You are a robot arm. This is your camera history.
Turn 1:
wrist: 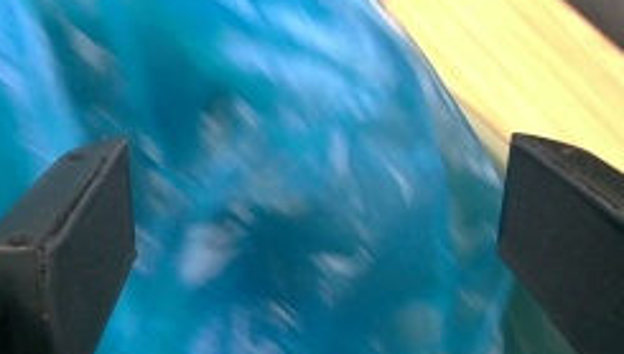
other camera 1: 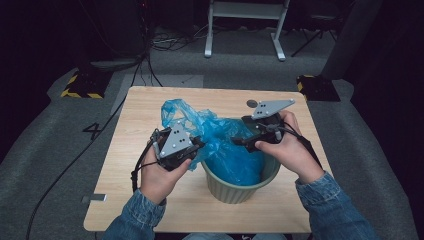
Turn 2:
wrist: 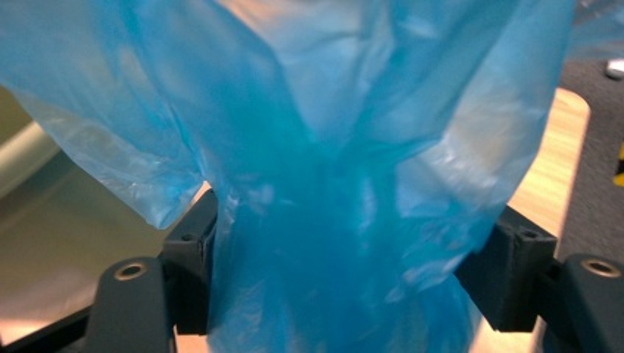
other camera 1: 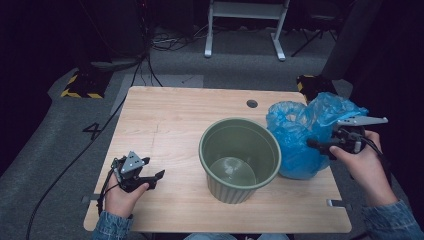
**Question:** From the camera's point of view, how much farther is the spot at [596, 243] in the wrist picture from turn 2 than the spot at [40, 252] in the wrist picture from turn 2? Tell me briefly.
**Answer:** That's about 63.2 centimeters.

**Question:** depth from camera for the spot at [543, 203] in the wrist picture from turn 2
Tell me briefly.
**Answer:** It's roughly 31.6 centimeters from the lens.

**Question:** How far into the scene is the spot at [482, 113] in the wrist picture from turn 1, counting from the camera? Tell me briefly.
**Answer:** It's 41.1 centimeters away.

